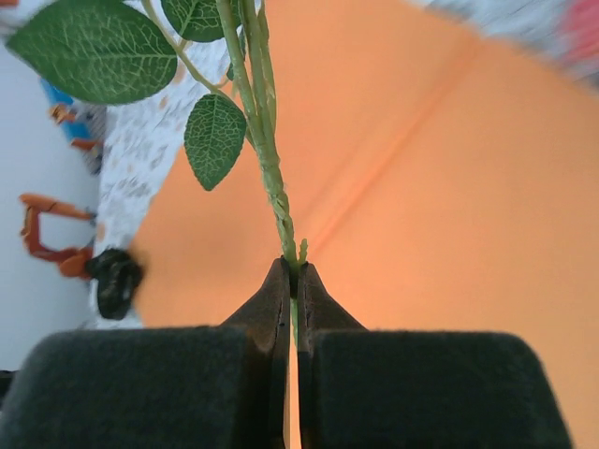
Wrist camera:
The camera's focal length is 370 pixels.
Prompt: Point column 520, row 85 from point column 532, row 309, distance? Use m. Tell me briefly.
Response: roughly 0.174 m

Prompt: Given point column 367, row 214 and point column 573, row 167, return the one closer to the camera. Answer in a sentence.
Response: The closer one is point column 573, row 167.

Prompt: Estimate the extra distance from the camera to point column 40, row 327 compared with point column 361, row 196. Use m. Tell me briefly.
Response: Something like 0.320 m.

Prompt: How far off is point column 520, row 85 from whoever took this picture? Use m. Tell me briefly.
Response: 0.289 m or so.

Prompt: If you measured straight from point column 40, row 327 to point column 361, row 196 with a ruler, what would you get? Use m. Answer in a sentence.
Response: My estimate is 0.674 m.

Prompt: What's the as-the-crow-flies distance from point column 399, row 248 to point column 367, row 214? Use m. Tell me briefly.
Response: Around 0.046 m.

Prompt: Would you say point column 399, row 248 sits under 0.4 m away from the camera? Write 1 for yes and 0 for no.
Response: 1

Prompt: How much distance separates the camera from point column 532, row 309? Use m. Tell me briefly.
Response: Close to 0.272 m.

